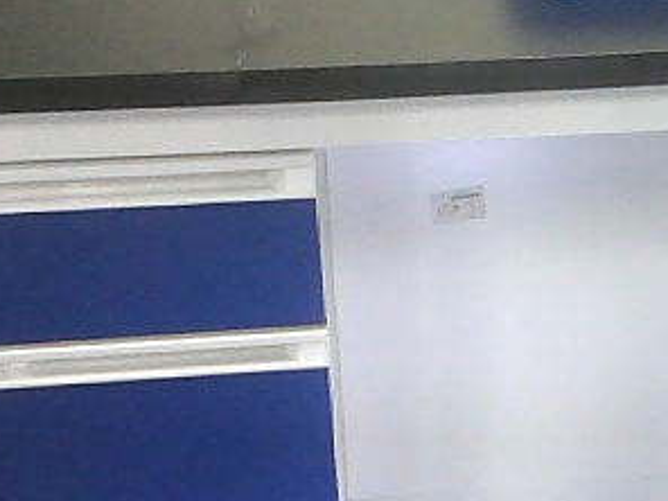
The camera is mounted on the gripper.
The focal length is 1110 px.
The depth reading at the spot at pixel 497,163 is 117 centimetres.
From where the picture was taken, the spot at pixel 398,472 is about 136 centimetres away.
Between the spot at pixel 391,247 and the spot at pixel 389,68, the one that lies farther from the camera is the spot at pixel 391,247.
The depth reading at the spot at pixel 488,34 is 79 centimetres.
